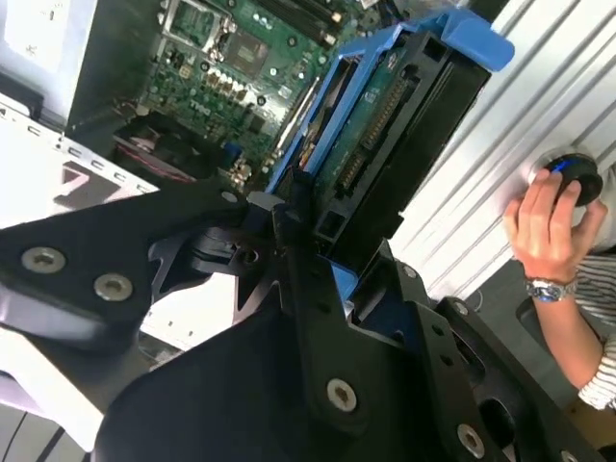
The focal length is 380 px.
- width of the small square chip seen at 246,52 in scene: 43 millimeters.
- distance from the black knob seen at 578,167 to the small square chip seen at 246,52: 404 millimeters.
